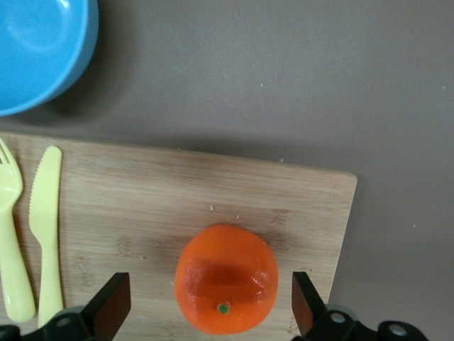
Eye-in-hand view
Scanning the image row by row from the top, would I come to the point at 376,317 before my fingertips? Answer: no
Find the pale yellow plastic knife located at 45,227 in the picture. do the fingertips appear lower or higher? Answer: lower
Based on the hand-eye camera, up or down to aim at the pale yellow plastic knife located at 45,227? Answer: up
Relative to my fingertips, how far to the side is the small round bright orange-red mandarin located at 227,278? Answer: right: 0.4 inches
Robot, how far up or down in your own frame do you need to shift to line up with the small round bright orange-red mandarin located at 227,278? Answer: down: 0.2 inches
